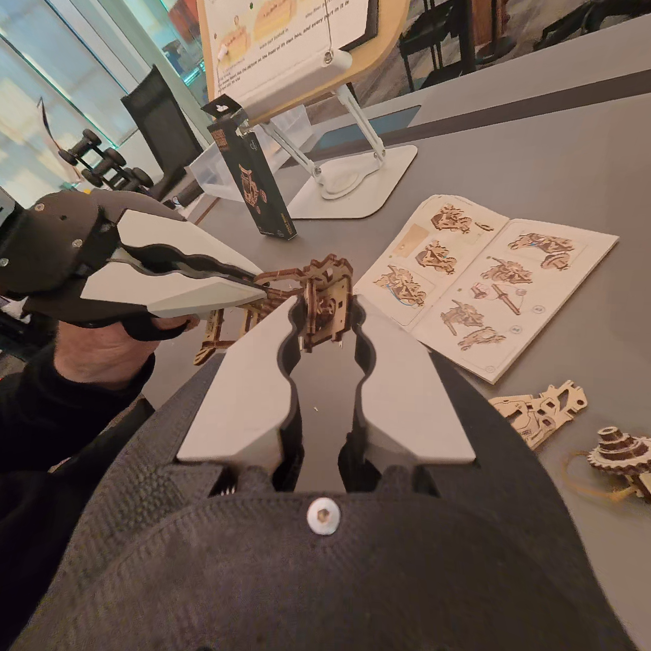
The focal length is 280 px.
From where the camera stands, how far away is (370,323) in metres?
0.109

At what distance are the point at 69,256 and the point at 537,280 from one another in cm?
33.9

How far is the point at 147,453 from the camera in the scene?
0.064m

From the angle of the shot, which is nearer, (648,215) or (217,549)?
(217,549)

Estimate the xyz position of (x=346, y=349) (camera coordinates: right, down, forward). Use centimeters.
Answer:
(2.3, 2.6, 30.1)

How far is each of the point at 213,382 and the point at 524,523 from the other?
0.079m

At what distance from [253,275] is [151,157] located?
5.631 metres

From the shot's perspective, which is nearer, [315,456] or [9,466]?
[315,456]

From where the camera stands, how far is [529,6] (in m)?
1.978

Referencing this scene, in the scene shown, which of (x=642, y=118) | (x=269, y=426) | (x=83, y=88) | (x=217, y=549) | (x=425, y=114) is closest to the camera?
(x=217, y=549)

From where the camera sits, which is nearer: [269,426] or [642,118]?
[269,426]

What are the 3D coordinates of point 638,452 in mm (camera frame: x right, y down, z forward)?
(161, 66, 143)

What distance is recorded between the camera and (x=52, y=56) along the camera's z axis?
3.541 m

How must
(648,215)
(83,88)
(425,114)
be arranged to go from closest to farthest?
(648,215)
(425,114)
(83,88)

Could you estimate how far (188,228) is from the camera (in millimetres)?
171

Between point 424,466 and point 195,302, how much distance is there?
5.66 inches

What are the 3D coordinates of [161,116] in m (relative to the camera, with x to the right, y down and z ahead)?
(-0.855, -1.091, 1.451)

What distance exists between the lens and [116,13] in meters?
3.622

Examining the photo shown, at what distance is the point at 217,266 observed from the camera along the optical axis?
0.548ft

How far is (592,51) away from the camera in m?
0.369

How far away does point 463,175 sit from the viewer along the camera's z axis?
1.184 ft

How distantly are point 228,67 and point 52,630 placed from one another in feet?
1.881

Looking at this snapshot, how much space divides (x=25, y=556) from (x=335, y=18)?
54.8cm
